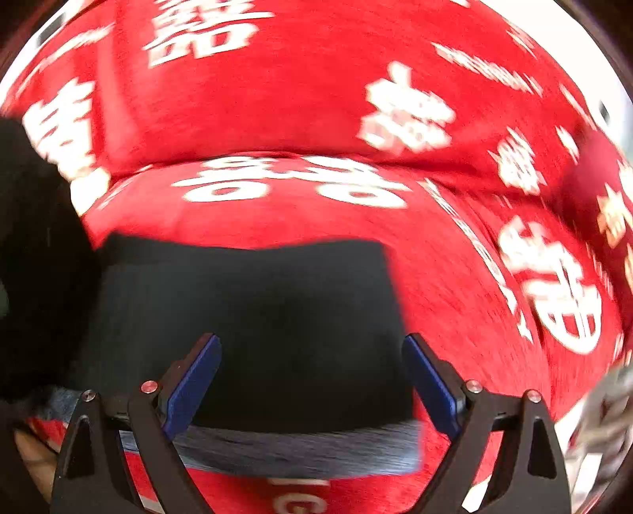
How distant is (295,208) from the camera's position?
299 mm

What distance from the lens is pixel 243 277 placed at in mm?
164

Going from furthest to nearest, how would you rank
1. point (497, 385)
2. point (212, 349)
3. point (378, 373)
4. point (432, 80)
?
point (432, 80), point (497, 385), point (378, 373), point (212, 349)

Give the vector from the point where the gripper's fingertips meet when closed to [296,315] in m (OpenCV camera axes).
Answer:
(-0.010, -0.008, 0.021)

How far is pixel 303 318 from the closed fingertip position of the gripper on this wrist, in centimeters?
2.2

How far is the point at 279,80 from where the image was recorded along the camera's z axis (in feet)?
1.041

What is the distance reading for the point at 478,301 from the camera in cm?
22.1

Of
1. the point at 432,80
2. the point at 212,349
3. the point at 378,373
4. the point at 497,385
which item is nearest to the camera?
the point at 212,349

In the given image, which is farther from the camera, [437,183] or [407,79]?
[437,183]

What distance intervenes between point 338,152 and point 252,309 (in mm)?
379

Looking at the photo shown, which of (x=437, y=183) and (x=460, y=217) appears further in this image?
(x=437, y=183)

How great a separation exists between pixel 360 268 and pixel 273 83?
359 millimetres

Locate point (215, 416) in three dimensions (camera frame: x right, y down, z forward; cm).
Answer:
(-5.2, 8.1, 11.0)

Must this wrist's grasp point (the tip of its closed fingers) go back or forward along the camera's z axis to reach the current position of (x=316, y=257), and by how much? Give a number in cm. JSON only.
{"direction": "forward", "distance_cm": 4.9}

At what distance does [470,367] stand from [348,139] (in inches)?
15.96

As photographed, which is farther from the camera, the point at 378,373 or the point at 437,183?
the point at 437,183

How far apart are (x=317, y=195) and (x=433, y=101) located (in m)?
0.322

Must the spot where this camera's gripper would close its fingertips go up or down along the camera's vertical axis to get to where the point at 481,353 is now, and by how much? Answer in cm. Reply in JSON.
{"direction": "down", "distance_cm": 4.4}

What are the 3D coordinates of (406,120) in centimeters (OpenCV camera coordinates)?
(17.9, -27.7, 36.5)

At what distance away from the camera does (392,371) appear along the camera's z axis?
0.131 m

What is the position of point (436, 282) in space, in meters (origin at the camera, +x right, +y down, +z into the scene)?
(0.131, 0.013, 0.231)

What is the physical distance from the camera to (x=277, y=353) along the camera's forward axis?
0.443 ft

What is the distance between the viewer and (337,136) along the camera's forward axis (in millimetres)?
394

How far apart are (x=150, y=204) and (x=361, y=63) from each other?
41.9 cm

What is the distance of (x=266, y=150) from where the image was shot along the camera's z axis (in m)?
0.417

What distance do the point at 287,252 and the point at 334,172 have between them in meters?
0.266

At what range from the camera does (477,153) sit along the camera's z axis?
0.375 m
